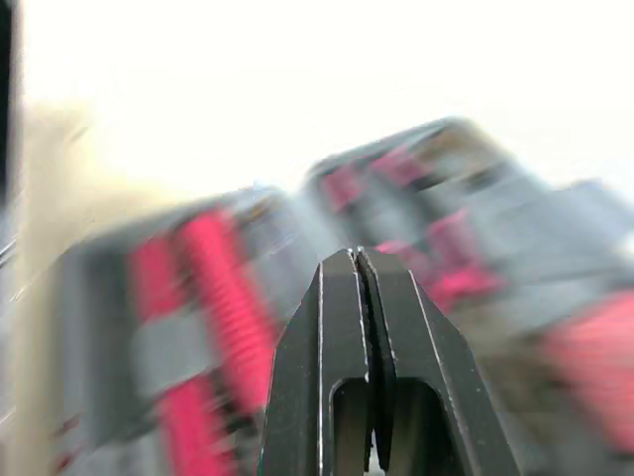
For this image, determine the depth of the spot at (224, 387).
[a] 29 cm
[b] 15 cm
Answer: b
Tell which is farther away: the spot at (184, 232) or the spot at (217, 317).
[a] the spot at (184, 232)
[b] the spot at (217, 317)
Answer: a
Please estimate how far the spot at (217, 317) lies from the spot at (478, 222).
[a] 13 cm
[b] 19 cm
Answer: a
Could you estimate how far the spot at (259, 182) is from the camera?
[a] 21 cm
[b] 44 cm
[c] 93 cm
[d] 10 cm
Answer: a
Which is the closer of the two, the spot at (478, 222) or the spot at (108, 408)?
[a] the spot at (478, 222)
[b] the spot at (108, 408)
Answer: b
Estimate the camera's range to the spot at (171, 342).
[a] 16 cm
[b] 4 cm
[c] 7 cm
[d] 2 cm
Answer: a
